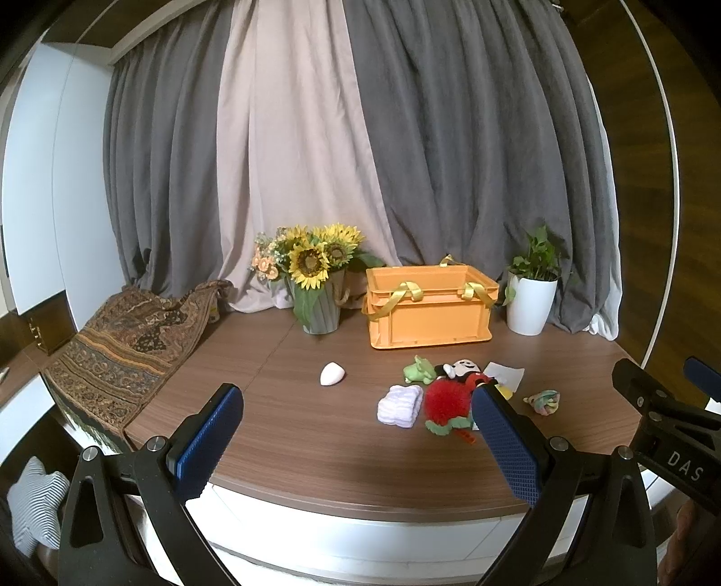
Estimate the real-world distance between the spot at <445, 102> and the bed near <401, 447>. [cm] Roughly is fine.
This photo doesn't show any bed.
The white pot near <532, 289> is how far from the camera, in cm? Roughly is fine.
approx. 56 cm
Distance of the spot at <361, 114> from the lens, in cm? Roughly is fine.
approx. 65 cm
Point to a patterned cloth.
<126, 347>
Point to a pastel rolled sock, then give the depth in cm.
<545, 402>, 35 cm
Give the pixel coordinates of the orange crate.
<431, 307>
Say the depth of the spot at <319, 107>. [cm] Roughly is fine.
approx. 59 cm
